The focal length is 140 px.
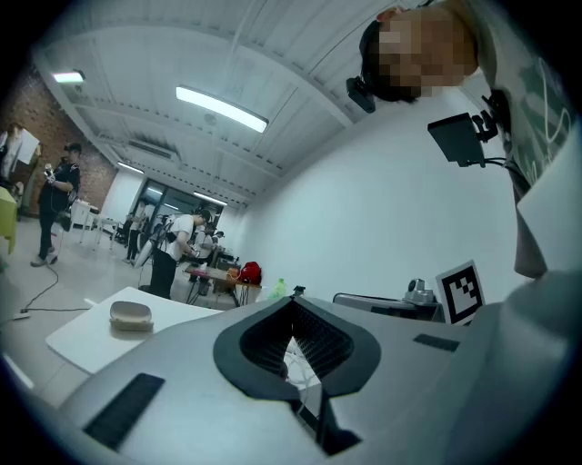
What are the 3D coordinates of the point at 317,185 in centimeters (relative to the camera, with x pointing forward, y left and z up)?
(149.8, -31.2, 51.1)

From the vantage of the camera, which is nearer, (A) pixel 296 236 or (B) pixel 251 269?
(A) pixel 296 236

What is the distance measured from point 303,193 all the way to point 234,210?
12.516 ft

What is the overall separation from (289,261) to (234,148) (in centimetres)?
228.2

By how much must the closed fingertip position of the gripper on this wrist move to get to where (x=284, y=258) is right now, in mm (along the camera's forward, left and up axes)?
(1458, 77, -265)

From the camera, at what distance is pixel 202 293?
2358mm

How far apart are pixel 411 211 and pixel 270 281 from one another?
1562mm

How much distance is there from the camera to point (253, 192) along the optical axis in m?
4.260

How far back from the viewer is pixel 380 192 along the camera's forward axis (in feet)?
2.629

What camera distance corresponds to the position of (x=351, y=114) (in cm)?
122.0

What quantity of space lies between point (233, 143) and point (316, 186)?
6.197 feet

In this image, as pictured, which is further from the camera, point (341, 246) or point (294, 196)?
point (294, 196)

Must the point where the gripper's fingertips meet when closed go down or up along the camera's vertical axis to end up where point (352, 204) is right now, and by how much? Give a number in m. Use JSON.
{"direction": "up", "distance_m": 0.252}

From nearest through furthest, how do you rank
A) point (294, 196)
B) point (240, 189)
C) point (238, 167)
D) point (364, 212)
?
point (364, 212), point (294, 196), point (238, 167), point (240, 189)

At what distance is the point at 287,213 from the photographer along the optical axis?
6.204 feet

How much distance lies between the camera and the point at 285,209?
203.3 cm

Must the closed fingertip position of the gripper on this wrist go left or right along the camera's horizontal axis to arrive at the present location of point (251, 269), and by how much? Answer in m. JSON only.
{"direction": "left", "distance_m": 0.551}

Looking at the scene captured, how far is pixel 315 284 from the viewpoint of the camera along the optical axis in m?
1.025

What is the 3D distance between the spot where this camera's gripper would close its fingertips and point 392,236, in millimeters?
780

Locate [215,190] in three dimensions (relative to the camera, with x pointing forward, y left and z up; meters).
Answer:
(4.258, 2.510, 1.380)

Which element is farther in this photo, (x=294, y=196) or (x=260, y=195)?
(x=260, y=195)

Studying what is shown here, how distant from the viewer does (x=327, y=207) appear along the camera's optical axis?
1.224 meters

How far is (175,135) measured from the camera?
6.763 ft

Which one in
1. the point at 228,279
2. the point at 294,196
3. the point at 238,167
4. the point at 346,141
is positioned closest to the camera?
the point at 346,141

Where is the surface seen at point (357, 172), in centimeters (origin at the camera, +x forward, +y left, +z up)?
(103.0, -56.2, 49.0)

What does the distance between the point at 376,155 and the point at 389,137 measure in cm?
19.3

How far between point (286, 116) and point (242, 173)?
6.910 feet
